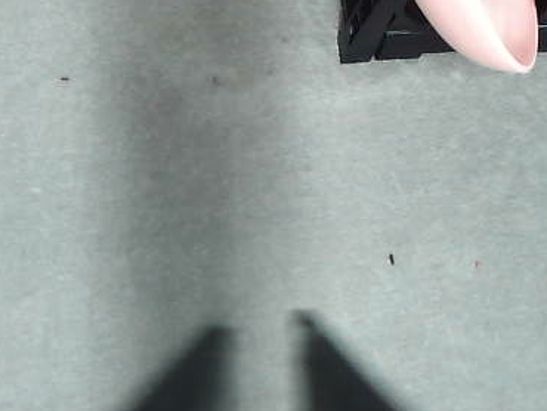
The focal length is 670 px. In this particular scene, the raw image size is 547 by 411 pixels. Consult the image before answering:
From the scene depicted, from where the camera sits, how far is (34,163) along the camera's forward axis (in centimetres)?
30.9

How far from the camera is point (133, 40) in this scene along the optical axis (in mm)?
327

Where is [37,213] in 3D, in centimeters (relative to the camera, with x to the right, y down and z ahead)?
(-10.7, 0.4, 30.5)

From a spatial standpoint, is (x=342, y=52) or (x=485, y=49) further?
(x=342, y=52)

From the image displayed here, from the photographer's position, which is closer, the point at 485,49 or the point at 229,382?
the point at 485,49

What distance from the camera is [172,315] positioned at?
30.4 cm

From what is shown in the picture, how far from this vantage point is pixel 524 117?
348 mm

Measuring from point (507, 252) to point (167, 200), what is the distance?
6.56 inches

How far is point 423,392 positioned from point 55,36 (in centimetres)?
24.2

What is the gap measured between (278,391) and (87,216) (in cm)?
11.7

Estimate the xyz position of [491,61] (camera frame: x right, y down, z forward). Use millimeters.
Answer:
(82, -55, 253)

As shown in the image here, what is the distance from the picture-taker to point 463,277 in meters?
0.326

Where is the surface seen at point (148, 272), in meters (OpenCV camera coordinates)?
(-0.057, 0.031, 0.307)

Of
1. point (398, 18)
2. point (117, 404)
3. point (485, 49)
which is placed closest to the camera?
point (485, 49)

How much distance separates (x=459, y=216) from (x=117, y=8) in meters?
0.198

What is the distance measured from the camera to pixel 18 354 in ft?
0.959

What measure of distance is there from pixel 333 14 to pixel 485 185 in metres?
0.117

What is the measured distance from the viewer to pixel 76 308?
29.9 centimetres

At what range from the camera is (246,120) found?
0.327 metres

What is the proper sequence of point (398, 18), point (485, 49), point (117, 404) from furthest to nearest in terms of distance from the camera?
point (398, 18) → point (117, 404) → point (485, 49)

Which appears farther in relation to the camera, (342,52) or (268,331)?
(342,52)

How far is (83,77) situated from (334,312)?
164 mm

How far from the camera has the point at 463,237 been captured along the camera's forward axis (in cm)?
33.1
